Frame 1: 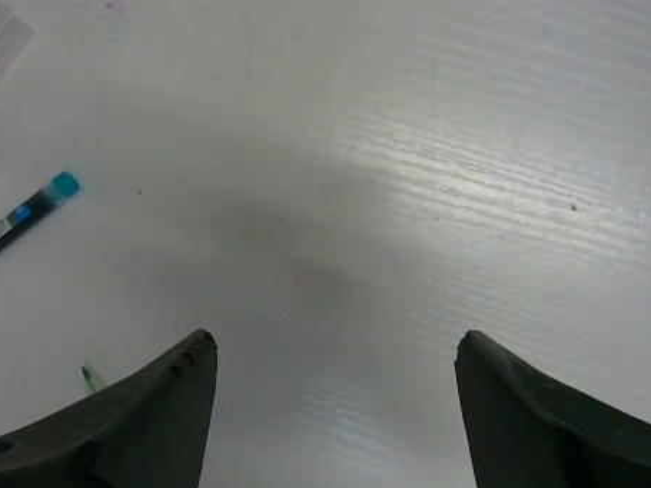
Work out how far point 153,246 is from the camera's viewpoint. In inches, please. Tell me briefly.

From the lens, point 153,246 is about 9.2 inches away.

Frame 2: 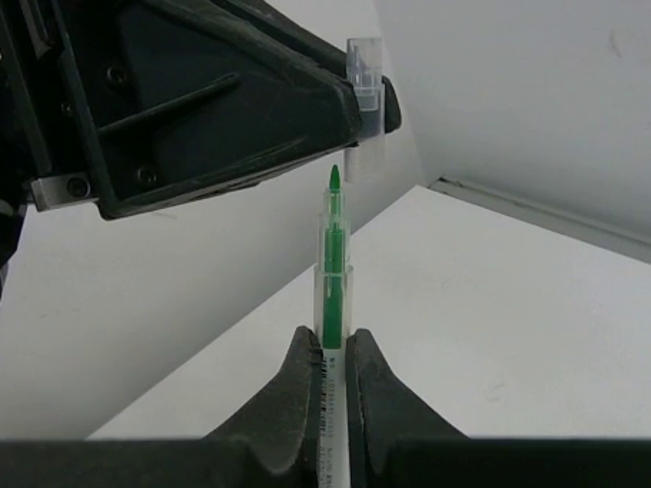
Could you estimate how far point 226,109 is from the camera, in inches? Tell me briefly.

Measured from the camera, point 226,109 is 5.8 inches away.

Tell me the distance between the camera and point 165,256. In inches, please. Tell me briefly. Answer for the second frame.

The depth at point 165,256 is 30.7 inches.

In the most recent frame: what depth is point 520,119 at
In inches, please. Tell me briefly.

Point 520,119 has a depth from the camera of 28.5 inches.

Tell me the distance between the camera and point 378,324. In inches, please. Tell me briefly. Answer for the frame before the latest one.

The distance from the camera to point 378,324 is 9.1 inches.

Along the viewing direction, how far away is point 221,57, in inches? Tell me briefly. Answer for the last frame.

The z-distance from the camera to point 221,57 is 5.7 inches.

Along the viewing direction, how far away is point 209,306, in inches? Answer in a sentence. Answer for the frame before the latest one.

The distance from the camera to point 209,306 comes out to 9.2 inches.

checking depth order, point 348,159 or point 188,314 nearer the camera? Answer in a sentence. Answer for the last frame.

Of point 348,159 and point 188,314, the lower depth value goes to point 348,159.

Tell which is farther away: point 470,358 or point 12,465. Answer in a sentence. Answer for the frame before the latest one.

Comparing point 470,358 with point 12,465, the object at greater depth is point 470,358.

